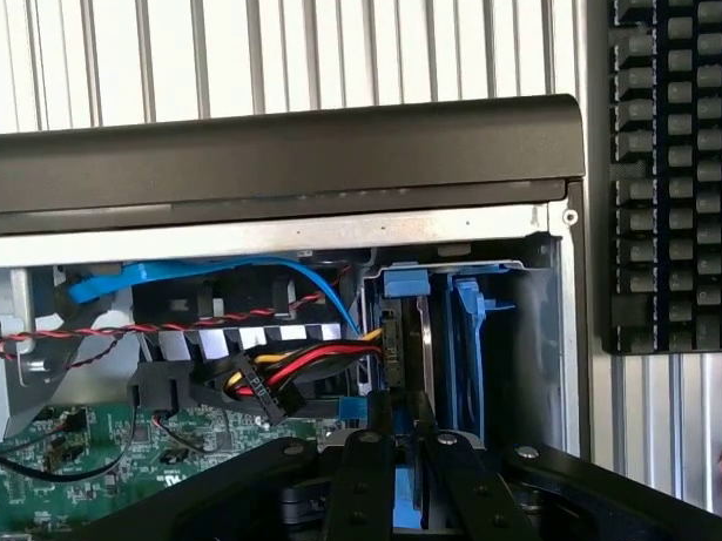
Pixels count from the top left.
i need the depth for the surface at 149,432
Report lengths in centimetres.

32.0 cm.

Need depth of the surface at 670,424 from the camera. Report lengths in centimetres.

32.6 cm.

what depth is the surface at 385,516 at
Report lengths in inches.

2.9 in.

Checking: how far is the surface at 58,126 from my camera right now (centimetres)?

33.6 cm.

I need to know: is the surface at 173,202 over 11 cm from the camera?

Yes.

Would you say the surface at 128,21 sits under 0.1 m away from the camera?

No.

